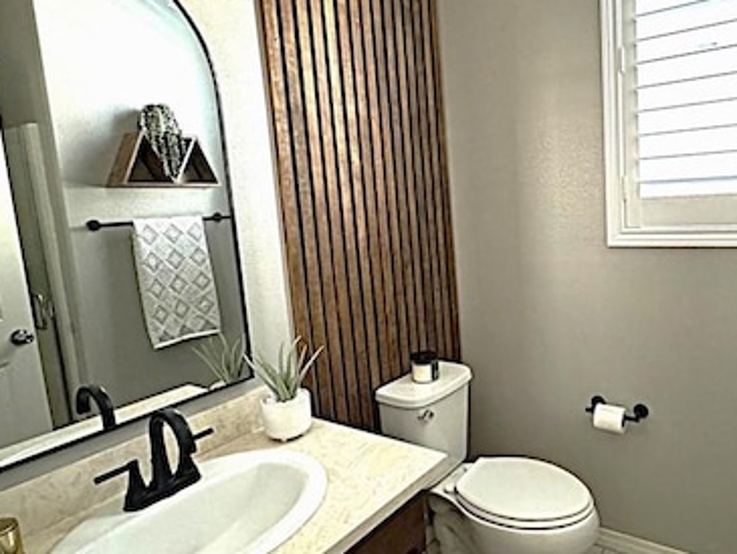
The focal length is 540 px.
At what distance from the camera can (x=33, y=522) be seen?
1.26 metres

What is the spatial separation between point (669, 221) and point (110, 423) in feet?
5.59

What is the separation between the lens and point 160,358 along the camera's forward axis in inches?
58.5

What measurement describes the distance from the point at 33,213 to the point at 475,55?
1.56 metres

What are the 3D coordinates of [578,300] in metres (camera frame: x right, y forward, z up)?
(0.81, 1.95, -0.09)

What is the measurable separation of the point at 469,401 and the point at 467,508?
2.24ft

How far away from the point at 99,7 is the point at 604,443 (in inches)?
81.3

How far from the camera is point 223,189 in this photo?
1592mm

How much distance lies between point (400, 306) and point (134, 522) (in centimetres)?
113

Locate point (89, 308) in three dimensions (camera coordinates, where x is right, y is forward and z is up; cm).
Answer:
(-60, 137, -7)

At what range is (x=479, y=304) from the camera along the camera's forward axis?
7.47ft

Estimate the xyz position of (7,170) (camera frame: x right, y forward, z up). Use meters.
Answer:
(-0.70, 1.24, 0.21)

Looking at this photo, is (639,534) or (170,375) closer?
(170,375)

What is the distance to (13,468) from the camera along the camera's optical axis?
124cm

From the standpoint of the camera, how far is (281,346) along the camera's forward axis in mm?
1733

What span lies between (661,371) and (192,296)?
1.54 metres

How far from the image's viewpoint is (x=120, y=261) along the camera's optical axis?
4.67ft

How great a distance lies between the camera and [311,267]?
1.80 metres

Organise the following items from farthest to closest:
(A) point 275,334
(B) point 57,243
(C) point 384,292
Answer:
(C) point 384,292 > (A) point 275,334 > (B) point 57,243

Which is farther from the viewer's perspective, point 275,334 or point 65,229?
point 275,334

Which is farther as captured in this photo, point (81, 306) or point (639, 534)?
point (639, 534)

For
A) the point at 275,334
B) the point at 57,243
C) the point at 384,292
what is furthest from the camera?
the point at 384,292

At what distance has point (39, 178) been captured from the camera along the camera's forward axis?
4.19ft
